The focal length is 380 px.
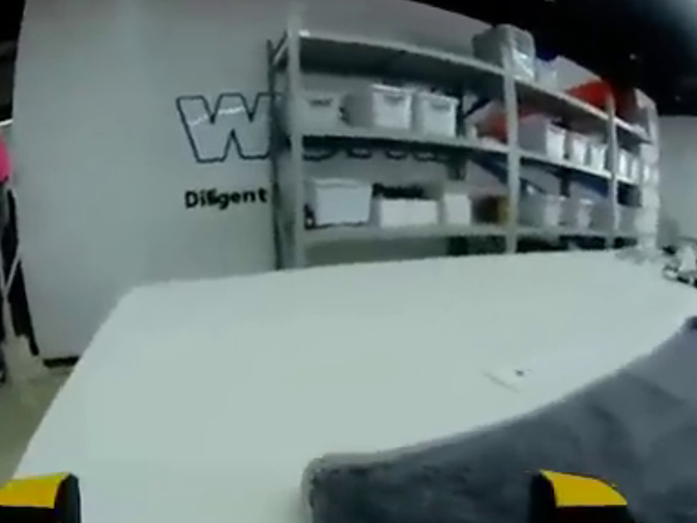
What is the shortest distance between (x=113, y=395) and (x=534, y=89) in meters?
3.121

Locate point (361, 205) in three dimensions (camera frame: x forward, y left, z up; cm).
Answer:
(234.9, -8.1, 34.6)

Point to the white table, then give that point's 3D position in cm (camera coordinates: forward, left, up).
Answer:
(312, 368), at (38.5, 3.7, -11.0)

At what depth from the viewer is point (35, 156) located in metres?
1.737

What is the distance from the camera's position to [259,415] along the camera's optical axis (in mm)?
292

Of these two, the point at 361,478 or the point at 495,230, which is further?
the point at 495,230

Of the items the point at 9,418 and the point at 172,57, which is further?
the point at 172,57

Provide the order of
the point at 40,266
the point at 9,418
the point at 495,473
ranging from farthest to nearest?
the point at 40,266 → the point at 9,418 → the point at 495,473

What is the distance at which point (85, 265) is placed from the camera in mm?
2007

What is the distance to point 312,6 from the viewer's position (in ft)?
7.736

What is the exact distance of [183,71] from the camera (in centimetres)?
210.7

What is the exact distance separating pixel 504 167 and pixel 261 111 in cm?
213.1

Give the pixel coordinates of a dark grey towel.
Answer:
(692, 455)

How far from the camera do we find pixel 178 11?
1998 mm

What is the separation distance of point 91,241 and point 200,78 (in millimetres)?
1260

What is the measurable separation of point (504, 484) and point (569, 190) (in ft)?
13.838

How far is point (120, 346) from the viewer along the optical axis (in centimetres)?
42.5

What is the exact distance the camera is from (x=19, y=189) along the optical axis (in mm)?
1707

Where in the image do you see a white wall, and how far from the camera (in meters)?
(131, 114), 2.011 meters

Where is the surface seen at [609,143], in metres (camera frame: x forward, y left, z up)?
(2.948, -2.536, 1.209)
